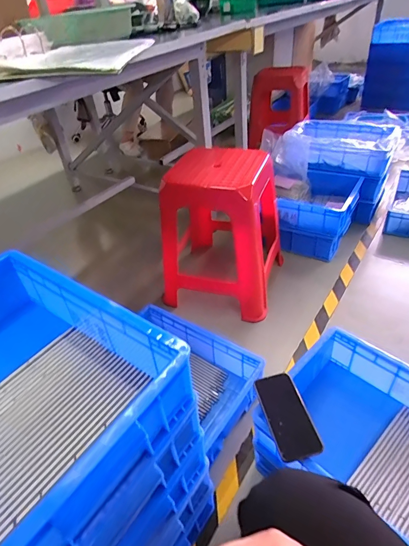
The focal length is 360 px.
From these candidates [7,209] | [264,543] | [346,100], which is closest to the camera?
[264,543]

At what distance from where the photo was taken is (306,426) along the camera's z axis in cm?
62.9

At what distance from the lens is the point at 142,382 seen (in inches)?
19.69

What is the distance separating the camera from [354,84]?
2.442 m

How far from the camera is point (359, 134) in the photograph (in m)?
1.457

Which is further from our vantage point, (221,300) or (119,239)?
(119,239)

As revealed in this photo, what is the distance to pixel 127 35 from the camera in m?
1.007

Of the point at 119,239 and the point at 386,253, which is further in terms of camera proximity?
the point at 119,239

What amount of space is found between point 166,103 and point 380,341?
1.893 m

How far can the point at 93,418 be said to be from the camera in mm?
475

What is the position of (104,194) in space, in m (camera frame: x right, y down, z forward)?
(-0.505, -0.398, 1.806)

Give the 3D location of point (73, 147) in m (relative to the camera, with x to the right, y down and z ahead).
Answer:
(-0.929, -0.888, 2.513)

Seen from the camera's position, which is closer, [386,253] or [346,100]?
[386,253]

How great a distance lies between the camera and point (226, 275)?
1.476 m

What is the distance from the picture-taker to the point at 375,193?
1.399 metres

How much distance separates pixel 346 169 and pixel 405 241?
0.366 m

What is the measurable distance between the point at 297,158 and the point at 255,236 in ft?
1.742

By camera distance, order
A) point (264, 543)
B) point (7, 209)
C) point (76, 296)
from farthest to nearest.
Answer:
point (7, 209)
point (76, 296)
point (264, 543)

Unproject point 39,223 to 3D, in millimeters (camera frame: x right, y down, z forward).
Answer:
(-941, -282, 2029)

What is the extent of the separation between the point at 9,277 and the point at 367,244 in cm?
125.9

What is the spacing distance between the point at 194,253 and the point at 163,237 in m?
0.351

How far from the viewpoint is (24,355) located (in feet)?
2.101

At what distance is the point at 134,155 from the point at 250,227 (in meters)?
1.427
